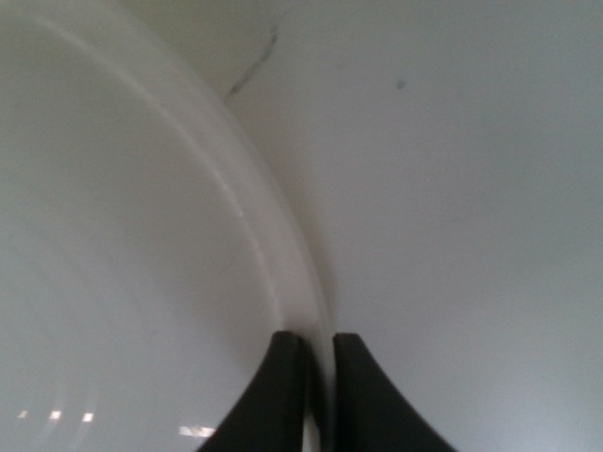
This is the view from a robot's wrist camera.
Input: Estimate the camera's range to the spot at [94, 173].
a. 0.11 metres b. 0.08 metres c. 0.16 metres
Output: a
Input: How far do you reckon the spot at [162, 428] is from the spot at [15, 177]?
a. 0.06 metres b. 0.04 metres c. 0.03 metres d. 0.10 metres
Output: a
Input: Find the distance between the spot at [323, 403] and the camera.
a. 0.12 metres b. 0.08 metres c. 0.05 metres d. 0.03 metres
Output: a
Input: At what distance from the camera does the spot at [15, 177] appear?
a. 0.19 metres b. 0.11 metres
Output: b
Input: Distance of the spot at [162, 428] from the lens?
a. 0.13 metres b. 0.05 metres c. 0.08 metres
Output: a
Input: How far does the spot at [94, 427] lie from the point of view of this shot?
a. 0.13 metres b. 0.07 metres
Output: a
